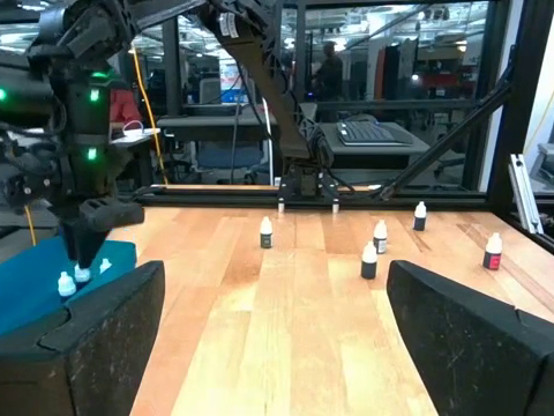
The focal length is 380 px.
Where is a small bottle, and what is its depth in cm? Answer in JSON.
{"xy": [493, 250], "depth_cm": 49.8}
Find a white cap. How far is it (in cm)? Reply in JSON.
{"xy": [67, 289], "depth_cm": 41.1}
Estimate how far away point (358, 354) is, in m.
0.35
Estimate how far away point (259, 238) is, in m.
0.62
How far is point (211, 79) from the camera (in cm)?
153.8
